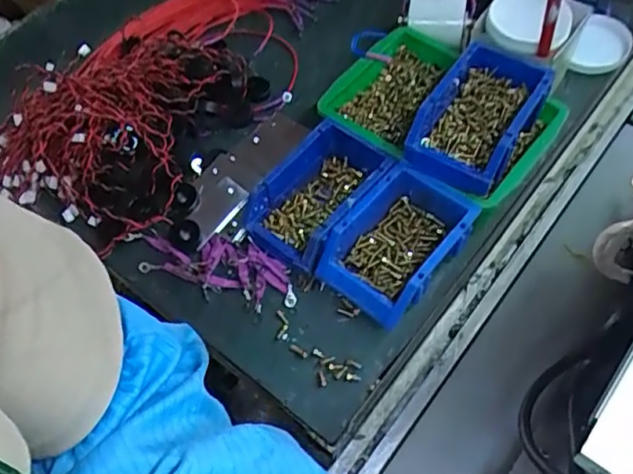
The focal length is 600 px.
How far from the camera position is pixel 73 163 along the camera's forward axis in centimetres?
69.9

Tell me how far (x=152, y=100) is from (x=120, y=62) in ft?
0.345

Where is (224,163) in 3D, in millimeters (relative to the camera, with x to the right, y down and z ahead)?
(-114, -91, 739)

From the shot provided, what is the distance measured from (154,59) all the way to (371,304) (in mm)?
438

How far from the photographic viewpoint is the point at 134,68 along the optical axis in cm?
76.0

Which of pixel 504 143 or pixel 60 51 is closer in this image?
pixel 504 143

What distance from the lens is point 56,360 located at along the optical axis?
9.89 inches

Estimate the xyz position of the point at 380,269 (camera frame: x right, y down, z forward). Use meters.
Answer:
(0.070, 0.035, 0.650)

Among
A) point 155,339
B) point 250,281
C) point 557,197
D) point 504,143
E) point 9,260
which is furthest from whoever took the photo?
point 557,197

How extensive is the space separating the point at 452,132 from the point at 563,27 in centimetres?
17.7

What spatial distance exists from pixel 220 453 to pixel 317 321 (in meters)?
0.386

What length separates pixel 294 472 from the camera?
0.274 metres

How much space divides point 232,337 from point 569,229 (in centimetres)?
42.7

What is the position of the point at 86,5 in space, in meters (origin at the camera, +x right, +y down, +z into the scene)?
(-0.452, -0.455, 1.173)

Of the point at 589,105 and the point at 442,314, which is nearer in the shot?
the point at 442,314

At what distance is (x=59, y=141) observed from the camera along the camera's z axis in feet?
2.264

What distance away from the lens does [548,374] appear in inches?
22.29

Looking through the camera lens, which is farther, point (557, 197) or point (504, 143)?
point (557, 197)

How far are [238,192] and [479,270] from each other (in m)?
0.297

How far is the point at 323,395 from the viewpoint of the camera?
614mm

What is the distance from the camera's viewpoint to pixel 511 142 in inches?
24.36

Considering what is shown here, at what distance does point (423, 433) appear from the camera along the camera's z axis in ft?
2.017

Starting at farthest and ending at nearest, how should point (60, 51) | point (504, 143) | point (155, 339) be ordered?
point (60, 51) → point (504, 143) → point (155, 339)
